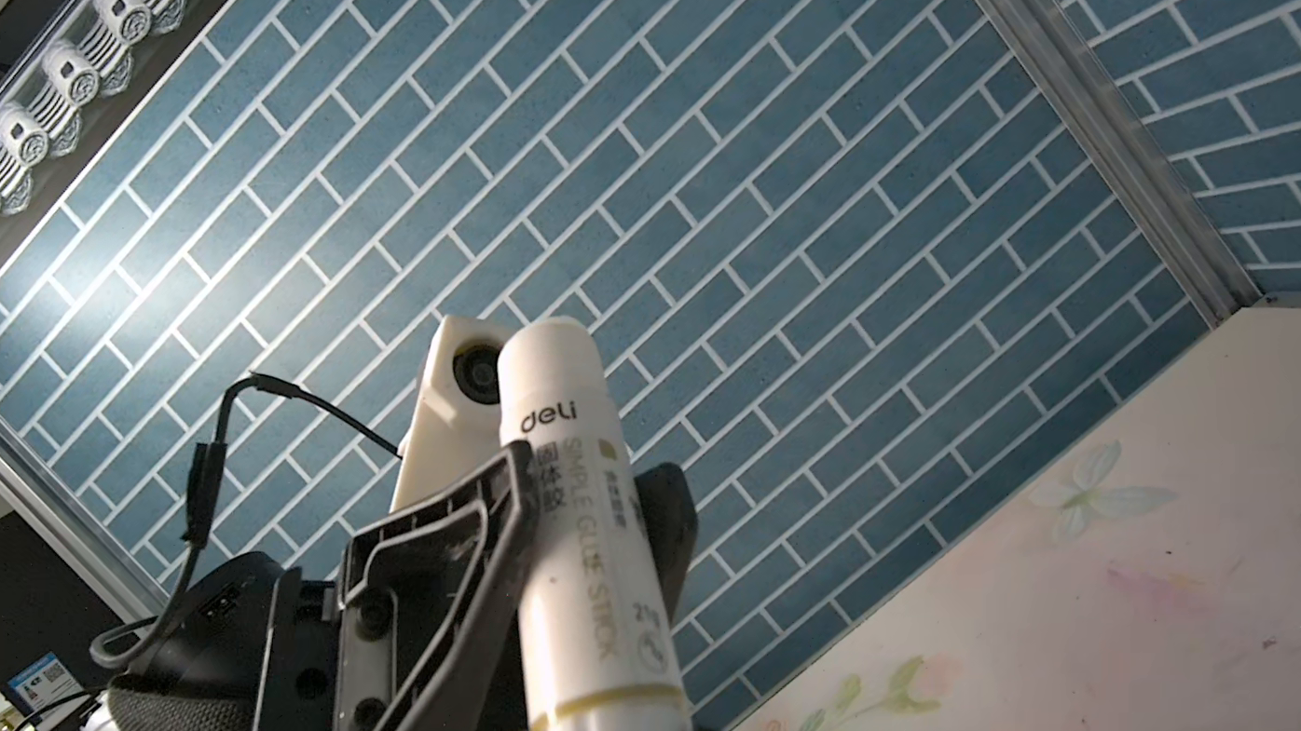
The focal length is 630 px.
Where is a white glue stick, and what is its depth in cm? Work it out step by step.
Location: (585, 583)
Edge pixels: (524, 595), (658, 578)
Size in the image = √((658 − 524)² + (595 − 578)²) = 135 px
Actual size ≈ 2.3 cm
Distance from the camera = focal length × actual size / size in the image = 630 × 2.3 / 135 = 10.7 cm
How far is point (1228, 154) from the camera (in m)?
0.527
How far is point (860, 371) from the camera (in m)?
0.641
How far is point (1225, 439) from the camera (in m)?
0.475
